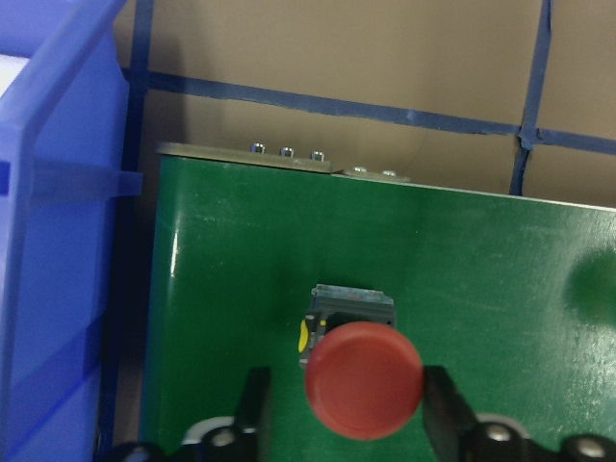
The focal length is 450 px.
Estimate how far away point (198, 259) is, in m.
0.205
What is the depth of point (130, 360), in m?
0.272
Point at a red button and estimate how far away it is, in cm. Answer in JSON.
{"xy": [364, 372], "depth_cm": 14.5}
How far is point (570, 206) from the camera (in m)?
0.224
